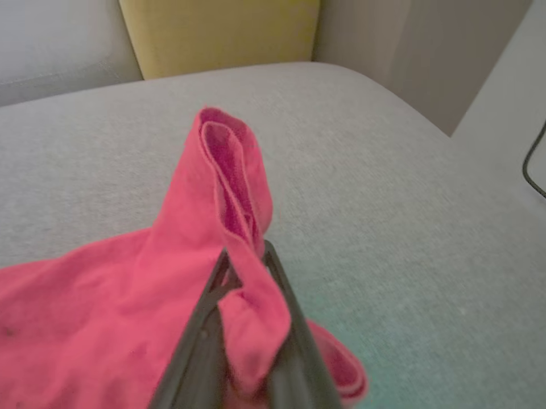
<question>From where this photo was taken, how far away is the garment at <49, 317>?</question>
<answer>13.0cm.</answer>
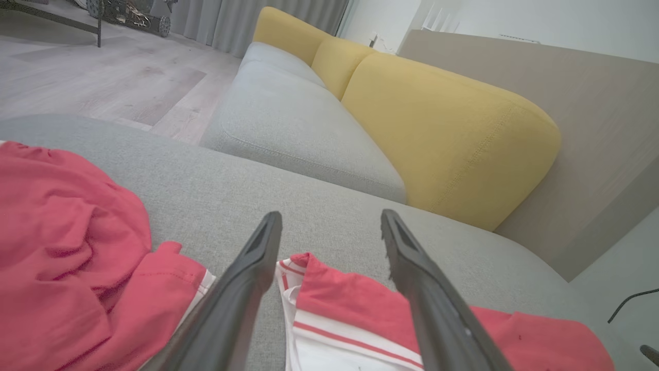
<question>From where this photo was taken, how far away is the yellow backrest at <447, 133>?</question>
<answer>71.4cm.</answer>
